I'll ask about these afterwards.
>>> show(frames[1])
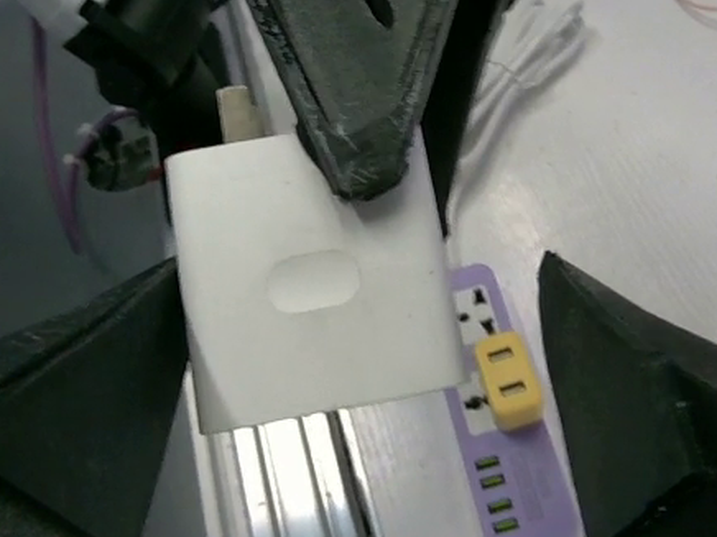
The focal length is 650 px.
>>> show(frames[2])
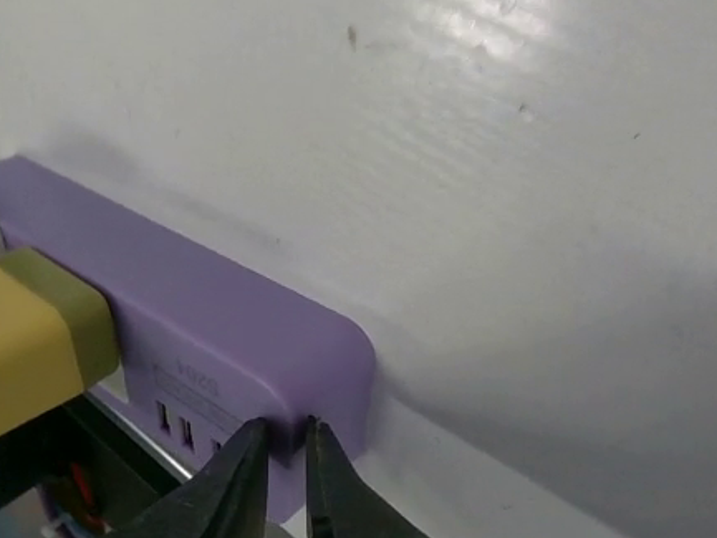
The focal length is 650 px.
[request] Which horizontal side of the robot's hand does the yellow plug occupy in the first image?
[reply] Right
